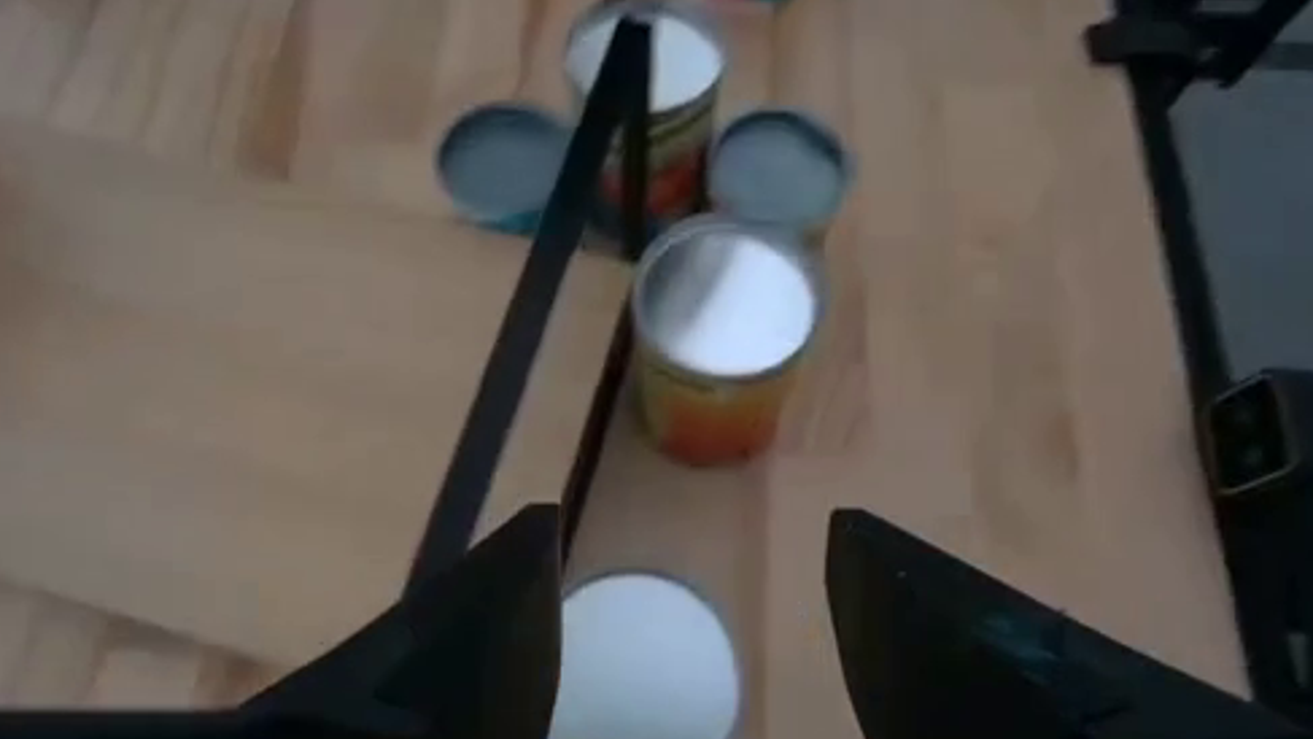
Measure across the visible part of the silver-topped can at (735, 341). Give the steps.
Physical size ≈ 6.1 cm
Edge pixels: (637, 341), (810, 341)
Size in the image = 810 - 637 = 173 px
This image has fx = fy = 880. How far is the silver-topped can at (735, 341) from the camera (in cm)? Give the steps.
Distance from the camera = focal length * physical size / size in the image = 880 * 6.1 / 173 = 31.0 cm
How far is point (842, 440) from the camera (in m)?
0.398
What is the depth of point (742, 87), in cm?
48.0
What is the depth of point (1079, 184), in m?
0.455
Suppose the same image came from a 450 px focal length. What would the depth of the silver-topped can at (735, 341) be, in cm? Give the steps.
Distance from the camera = focal length * physical size / size in the image = 450 * 6.1 / 173 = 15.9 cm
